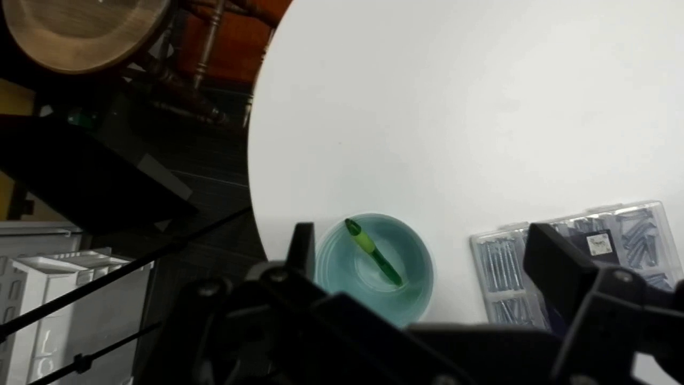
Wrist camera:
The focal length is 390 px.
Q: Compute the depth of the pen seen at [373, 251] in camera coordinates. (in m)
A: roughly 0.328 meters
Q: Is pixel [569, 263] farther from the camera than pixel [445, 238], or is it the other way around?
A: pixel [445, 238]
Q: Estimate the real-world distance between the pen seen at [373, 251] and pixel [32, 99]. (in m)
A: roughly 1.349 meters
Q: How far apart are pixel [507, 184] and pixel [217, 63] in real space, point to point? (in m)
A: roughly 1.082 meters
